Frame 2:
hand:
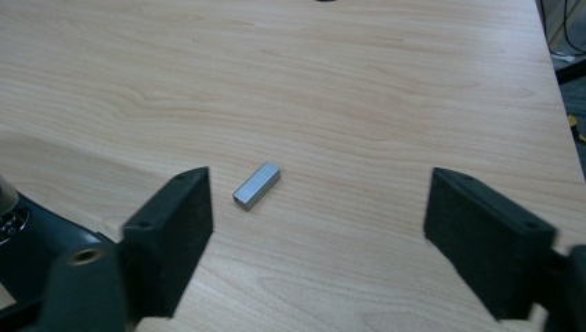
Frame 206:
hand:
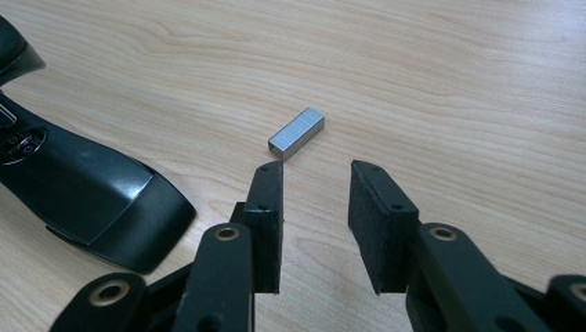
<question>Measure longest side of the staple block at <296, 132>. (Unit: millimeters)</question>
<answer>36 millimeters</answer>
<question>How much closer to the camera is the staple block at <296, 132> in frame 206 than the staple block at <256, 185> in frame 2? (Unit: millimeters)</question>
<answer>31 millimeters</answer>
